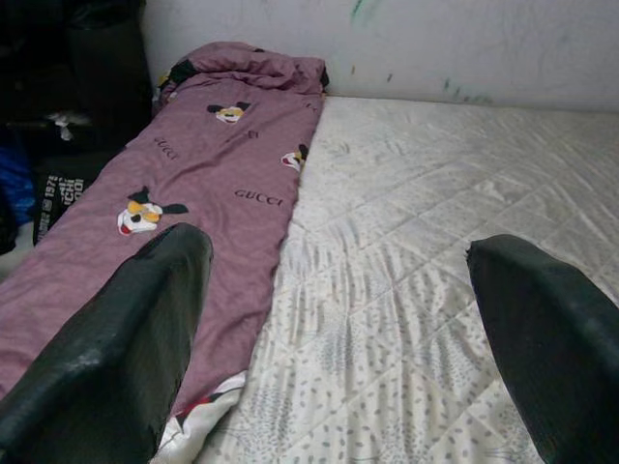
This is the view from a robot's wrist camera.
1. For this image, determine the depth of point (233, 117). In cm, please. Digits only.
107
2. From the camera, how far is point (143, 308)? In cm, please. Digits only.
6
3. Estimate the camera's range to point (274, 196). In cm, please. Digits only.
79
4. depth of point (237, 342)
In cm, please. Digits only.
51
